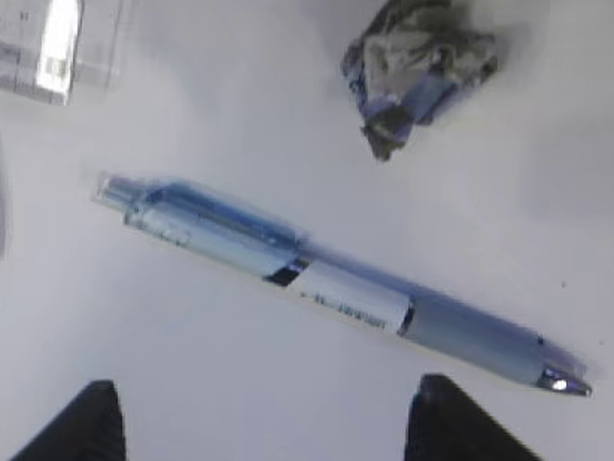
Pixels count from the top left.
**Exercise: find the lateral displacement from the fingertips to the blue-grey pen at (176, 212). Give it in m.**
Left by 0.022 m.

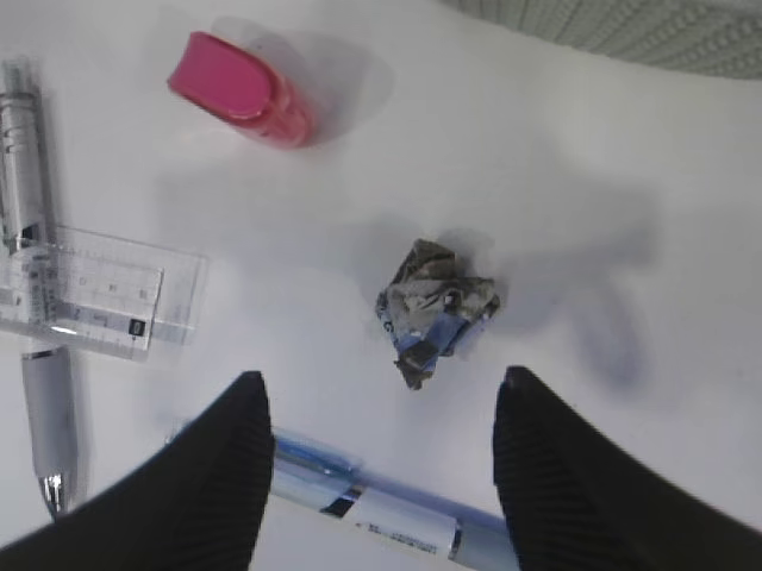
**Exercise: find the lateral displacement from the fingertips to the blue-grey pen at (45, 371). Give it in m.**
Left by 0.106 m.

